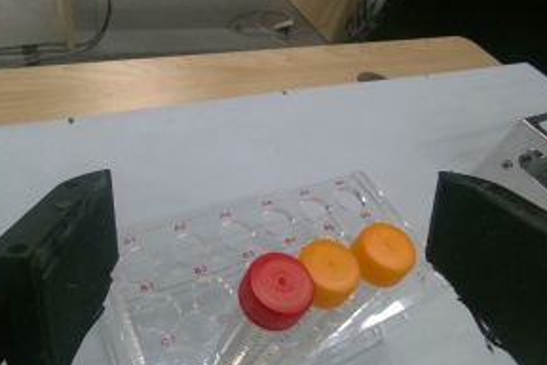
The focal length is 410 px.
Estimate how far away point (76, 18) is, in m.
1.71
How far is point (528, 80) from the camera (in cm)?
53.3
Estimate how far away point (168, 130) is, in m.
0.34
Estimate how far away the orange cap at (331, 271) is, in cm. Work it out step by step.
True size ≈ 2.1 cm
Endpoints: (321, 240), (342, 304)
Size in the image = √((342 - 321)² + (304 - 240)²) = 67 px
Distance from the camera = focal length × true size / size in the image = 410 × 2.1 / 67 = 12.9 cm
